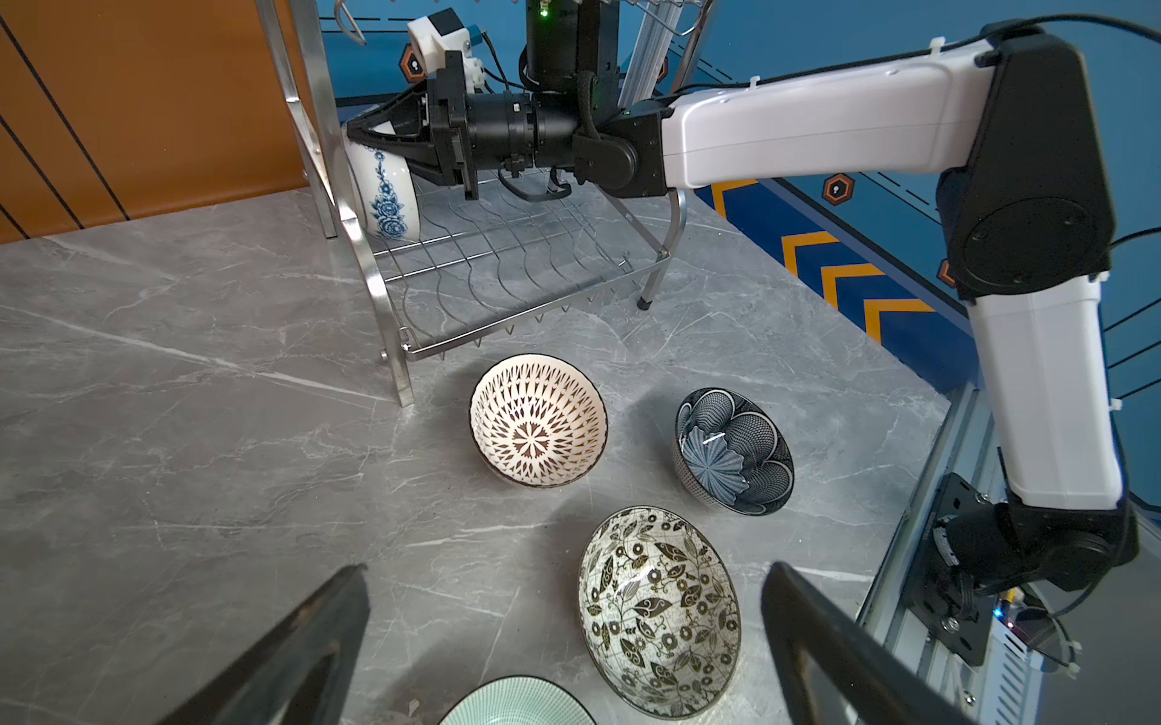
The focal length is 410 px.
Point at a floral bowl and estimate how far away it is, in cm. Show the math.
Location: (655, 590)
Edge pixels: (583, 626), (736, 598)
Size in pixels = √((736 − 583)² + (626 − 598)²) = 156 px
Physical size ≈ 11.0 cm
Distance from the camera = focal length × physical size ÷ size in pixels = 410 × 11.0 ÷ 156 = 28.9 cm
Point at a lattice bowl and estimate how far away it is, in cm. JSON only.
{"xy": [538, 406], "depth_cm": 38.0}
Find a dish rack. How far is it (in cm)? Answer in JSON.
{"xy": [505, 260], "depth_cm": 51.1}
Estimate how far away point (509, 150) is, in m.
0.348
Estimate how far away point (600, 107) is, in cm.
32.5
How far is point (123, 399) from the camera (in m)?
0.312
